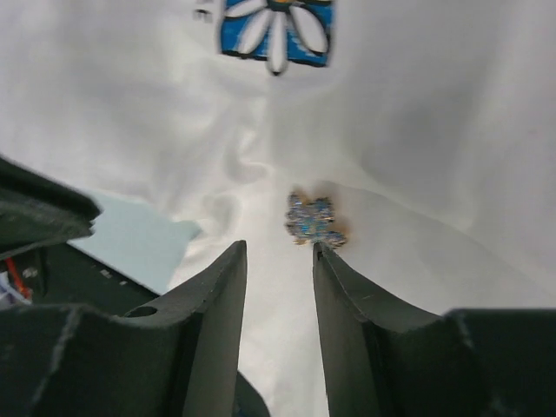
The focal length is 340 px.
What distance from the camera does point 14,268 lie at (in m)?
0.428

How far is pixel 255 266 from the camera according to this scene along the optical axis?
0.229 metres

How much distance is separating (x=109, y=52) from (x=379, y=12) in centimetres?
19.9

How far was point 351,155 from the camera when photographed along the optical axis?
0.552 ft

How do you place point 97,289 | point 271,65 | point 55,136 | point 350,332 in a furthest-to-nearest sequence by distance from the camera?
1. point 97,289
2. point 55,136
3. point 271,65
4. point 350,332

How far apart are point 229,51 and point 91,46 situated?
13.6 cm

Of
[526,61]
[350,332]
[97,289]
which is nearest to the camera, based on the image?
[350,332]

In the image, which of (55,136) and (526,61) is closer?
(526,61)

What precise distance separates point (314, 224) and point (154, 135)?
13.7cm

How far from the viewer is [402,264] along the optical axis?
173 mm

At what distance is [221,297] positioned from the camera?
0.088m

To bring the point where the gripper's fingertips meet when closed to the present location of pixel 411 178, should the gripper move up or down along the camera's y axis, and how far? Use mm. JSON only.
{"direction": "up", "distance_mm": 32}

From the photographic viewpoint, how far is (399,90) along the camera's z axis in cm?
15.2

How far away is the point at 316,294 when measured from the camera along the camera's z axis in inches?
5.12

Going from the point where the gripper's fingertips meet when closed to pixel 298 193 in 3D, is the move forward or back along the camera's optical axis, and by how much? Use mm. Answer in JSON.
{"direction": "forward", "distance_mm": 46}

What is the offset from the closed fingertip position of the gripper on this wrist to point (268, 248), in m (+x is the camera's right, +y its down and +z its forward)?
(-0.008, 0.008, 0.070)

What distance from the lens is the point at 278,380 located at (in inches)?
9.33

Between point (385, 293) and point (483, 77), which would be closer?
point (385, 293)

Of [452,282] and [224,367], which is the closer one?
[224,367]

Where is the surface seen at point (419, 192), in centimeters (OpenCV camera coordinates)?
(6.4, -0.9, 15.9)

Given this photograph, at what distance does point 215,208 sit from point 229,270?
10.9cm

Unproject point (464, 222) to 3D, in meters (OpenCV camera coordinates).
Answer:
(0.082, 0.005, 0.152)

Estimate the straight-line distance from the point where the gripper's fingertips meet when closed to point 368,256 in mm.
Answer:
58

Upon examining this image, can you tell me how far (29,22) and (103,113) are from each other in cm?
11.4

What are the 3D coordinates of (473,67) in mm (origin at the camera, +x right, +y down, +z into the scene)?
(77, -58, 135)

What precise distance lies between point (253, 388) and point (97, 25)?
296 mm

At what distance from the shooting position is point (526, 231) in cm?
13.8
